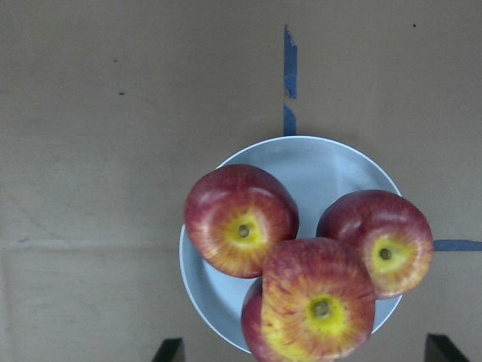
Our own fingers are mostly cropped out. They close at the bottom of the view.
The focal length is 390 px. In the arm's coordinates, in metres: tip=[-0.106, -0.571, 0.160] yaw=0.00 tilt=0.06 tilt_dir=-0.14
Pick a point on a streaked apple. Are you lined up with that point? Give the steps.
Streaked apple: pixel (240, 210)
Spot straight below the gripper: (293, 312)
Offset right in the image ~ -0.026 m
Offset up in the image ~ 0.046 m
Image right, in the arm's axes = (cos(yaw), sin(yaw)) = (cos(0.00), sin(0.00)) = (1.000, 0.000)
Image up, in the arm's axes = (-sin(yaw), cos(yaw)) = (0.000, 1.000)
Move = offset right * image right + offset up * image up = -0.026 * (1.000, 0.000) + 0.046 * (0.000, 1.000) = (-0.026, 0.046) m
Target = tip + move = (-0.106, -0.571) + (-0.026, 0.046) = (-0.132, -0.525) m
Length of the move = sqrt((-0.026)**2 + 0.046**2) = 0.053 m
Lined up (within 0.02 m)? 0.053 >= 0.02, so no
